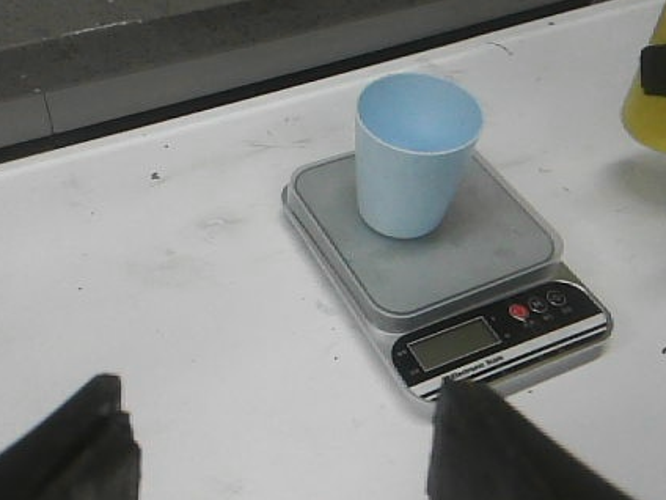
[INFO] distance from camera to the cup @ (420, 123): 19 inches.
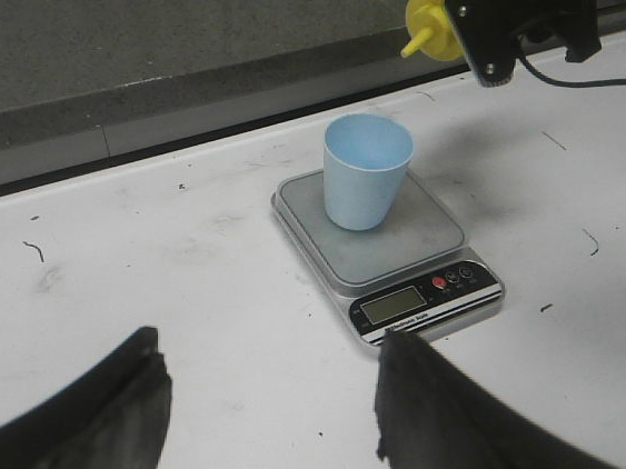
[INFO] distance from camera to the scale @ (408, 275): 19 inches.
